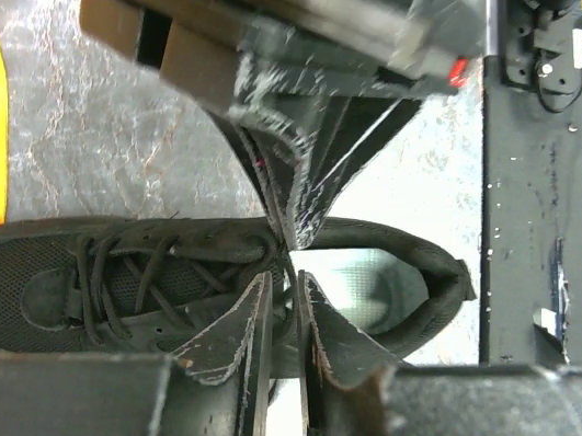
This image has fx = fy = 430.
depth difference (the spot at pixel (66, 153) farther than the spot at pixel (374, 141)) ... 11.9 centimetres.
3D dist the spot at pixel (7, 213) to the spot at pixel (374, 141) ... 23.3 centimetres.
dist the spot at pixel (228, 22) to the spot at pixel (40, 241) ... 18.1 centimetres.
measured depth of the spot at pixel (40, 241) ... 20.5 centimetres.
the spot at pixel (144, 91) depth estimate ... 29.8 centimetres.
